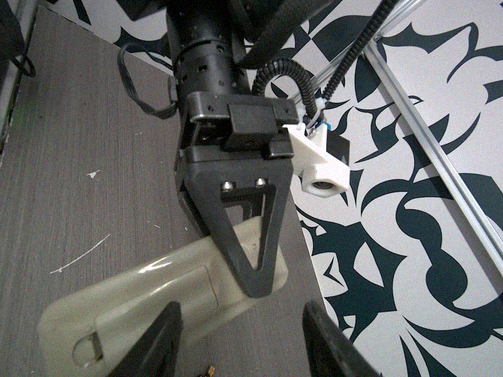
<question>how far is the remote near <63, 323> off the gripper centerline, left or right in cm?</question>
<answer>Left by 8.0 centimetres</answer>
